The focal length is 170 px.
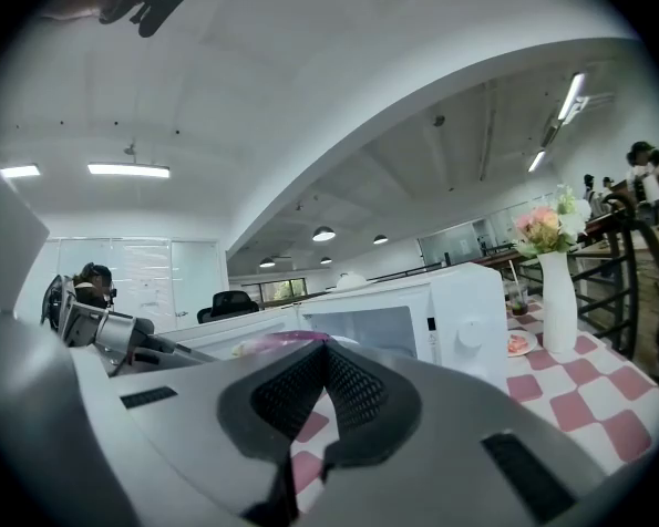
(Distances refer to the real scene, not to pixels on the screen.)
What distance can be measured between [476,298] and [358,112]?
153.9cm

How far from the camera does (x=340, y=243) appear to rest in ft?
18.091

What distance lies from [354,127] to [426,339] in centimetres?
144.8

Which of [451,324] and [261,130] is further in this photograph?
[261,130]

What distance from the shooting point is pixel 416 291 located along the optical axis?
10.14 inches

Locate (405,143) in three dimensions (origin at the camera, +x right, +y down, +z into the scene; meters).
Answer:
(1.405, -2.189, 2.504)

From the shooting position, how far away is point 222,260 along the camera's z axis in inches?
116.51

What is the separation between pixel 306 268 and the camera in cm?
536.8

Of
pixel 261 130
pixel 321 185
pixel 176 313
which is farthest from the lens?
pixel 321 185

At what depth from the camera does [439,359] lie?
0.708 ft

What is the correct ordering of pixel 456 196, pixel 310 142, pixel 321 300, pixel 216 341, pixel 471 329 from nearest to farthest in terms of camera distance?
pixel 471 329
pixel 216 341
pixel 321 300
pixel 310 142
pixel 456 196

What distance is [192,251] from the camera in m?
2.641

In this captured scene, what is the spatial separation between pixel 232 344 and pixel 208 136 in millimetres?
2817

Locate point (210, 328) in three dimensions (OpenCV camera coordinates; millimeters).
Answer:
(-237, 132, 283)

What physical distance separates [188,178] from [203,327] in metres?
3.406

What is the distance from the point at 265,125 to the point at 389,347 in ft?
8.838

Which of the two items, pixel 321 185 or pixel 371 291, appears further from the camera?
pixel 321 185

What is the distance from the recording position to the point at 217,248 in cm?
293.7

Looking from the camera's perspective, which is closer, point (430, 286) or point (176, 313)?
point (430, 286)

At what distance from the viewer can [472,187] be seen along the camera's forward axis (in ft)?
11.768

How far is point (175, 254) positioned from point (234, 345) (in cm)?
341.4

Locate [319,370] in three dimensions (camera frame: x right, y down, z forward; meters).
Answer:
(-0.006, 0.068, 0.096)

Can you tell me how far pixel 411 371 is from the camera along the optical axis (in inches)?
2.53
